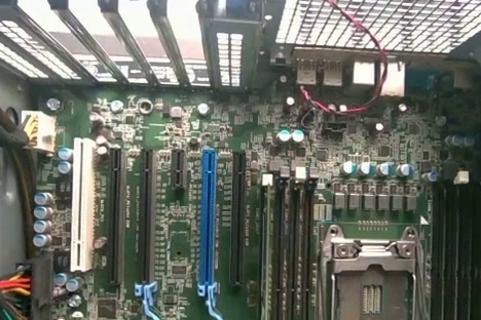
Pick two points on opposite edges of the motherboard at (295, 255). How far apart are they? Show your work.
Actual span ≈ 28.5 cm
Edge pixels: (54, 266), (462, 248)
Span in the image = √((462 - 54)² + (266 - 248)²) = 408 px
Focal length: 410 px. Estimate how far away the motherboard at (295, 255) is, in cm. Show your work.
Depth = focal length × actual span / span in the image = 410 × 28.5 / 408 = 28.6 cm
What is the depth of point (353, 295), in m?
0.28
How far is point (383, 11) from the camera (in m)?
0.20
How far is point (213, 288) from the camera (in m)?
0.27
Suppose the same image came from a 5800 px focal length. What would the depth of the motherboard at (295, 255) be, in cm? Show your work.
Depth = focal length × actual span / span in the image = 5800 × 28.5 / 408 = 405.1 cm
